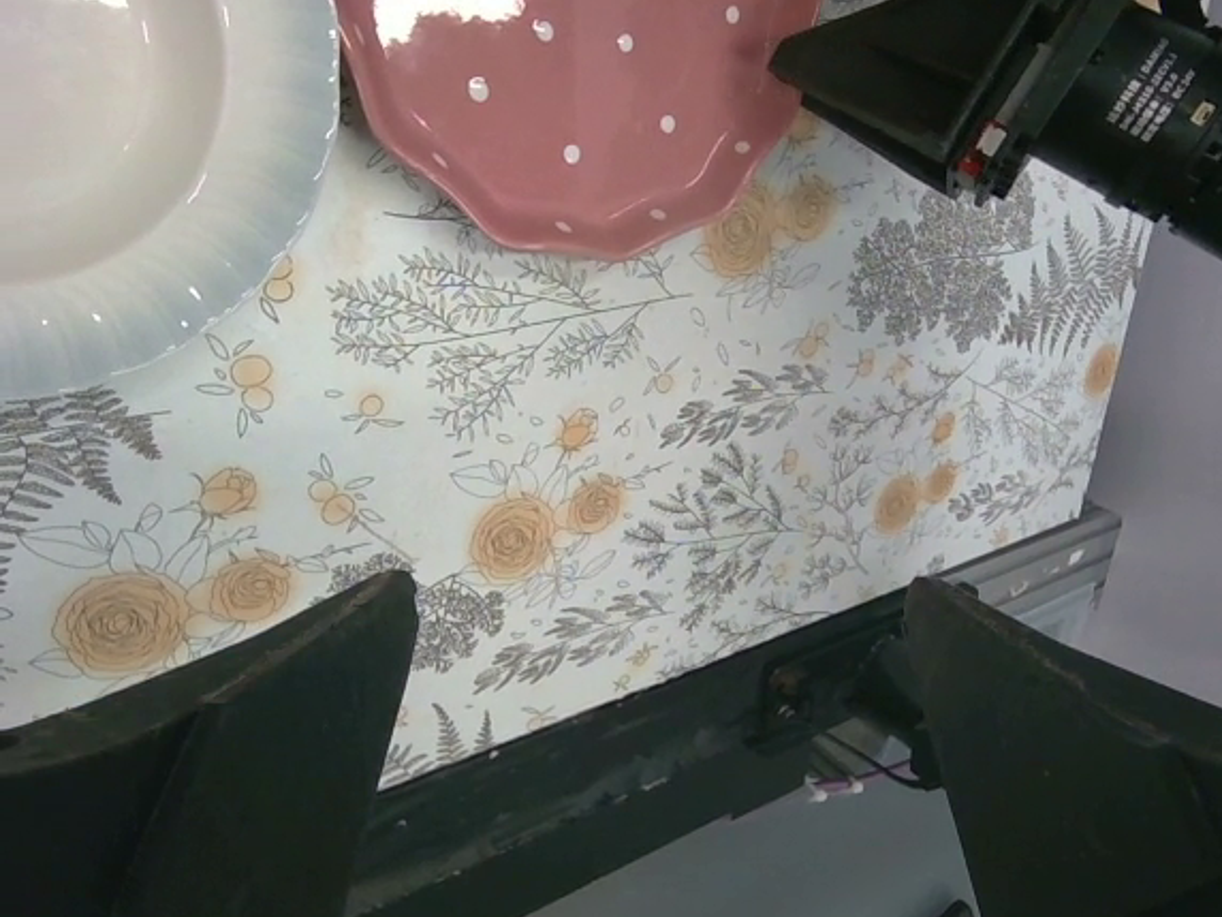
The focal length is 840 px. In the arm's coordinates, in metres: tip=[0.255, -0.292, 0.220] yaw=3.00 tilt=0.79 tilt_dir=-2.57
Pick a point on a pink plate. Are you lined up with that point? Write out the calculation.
Pink plate: at (594, 114)
Spot straight below the gripper: (323, 371)
Error right in the picture ≈ 0.106 m
Error up in the picture ≈ 0.086 m
Picture right, in the arm's axes = (cos(yaw), sin(yaw)) = (cos(3.00), sin(3.00)) = (-0.990, 0.141)
Picture up, in the arm's axes = (-sin(yaw), cos(yaw)) = (-0.141, -0.990)
Move = error right × picture right + error up × picture up = 0.106 × (-0.990, 0.141) + 0.086 × (-0.141, -0.990) = (-0.117, -0.070) m
Target = tip + move = (0.255, -0.292) + (-0.117, -0.070) = (0.138, -0.362) m
Length of the move = √((-0.117)² + (-0.070)²) = 0.136 m
Lined up (within 0.02 m)? 0.136 ≥ 0.02, so no
